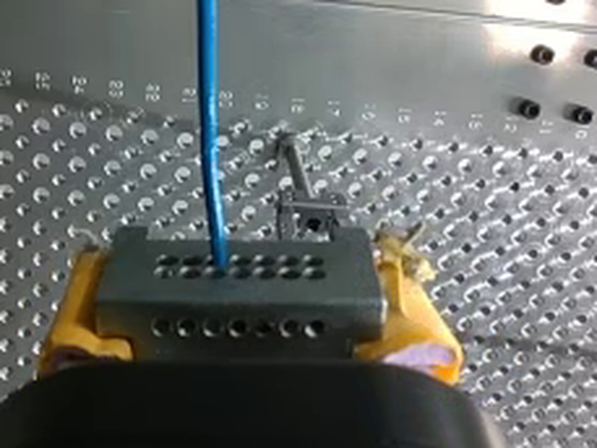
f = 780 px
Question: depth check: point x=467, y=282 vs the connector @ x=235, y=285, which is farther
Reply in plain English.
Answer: Of point x=467, y=282 and the connector @ x=235, y=285, the more remote from the camera is point x=467, y=282.

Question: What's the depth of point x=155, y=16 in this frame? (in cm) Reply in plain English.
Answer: Point x=155, y=16 has a depth from the camera of 41.0 centimeters.

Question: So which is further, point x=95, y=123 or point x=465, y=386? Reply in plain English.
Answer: Of the pair point x=95, y=123 and point x=465, y=386, the one farther out is point x=465, y=386.

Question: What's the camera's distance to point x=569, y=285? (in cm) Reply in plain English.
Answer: The estimated depth of point x=569, y=285 from the camera is 49.0 centimeters.

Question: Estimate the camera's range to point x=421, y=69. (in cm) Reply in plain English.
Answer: Point x=421, y=69 is at a depth of 43.3 centimeters.

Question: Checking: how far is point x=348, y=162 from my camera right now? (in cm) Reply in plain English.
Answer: The distance between the camera and point x=348, y=162 comes out to 44.9 centimeters.

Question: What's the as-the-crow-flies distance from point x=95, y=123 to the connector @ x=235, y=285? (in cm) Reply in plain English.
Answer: Point x=95, y=123 and the connector @ x=235, y=285 are 33.3 centimeters apart.

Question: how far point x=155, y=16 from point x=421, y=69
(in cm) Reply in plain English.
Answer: As the crow flies, point x=155, y=16 to point x=421, y=69 is 14.6 centimeters.

